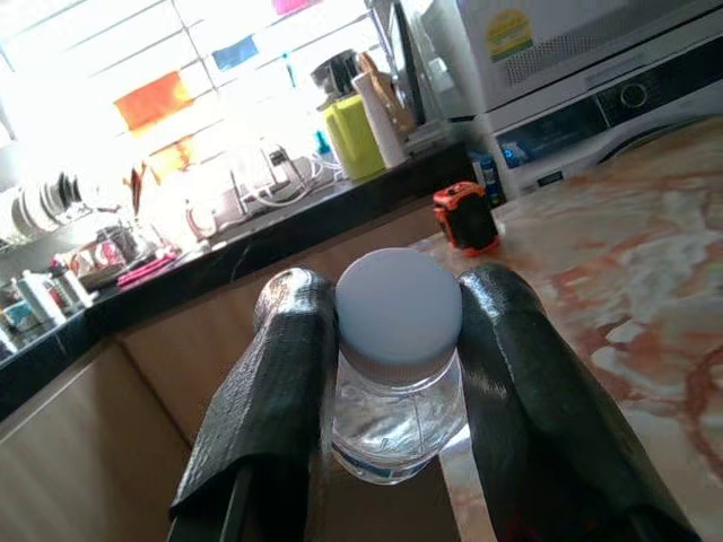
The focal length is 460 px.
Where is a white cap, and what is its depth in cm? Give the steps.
Pixel: (398, 299)
Edge pixels: (398, 248), (398, 384)
Size in pixels = 384 - 248 = 136 px
Real size: about 2.9 cm
Distance from the camera = focal length * real size / size in pixels = 460 * 2.9 / 136 = 9.8 cm
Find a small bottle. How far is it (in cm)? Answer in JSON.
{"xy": [400, 403], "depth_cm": 11.7}
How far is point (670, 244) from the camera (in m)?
0.446
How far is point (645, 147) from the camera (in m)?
0.761
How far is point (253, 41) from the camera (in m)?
1.463
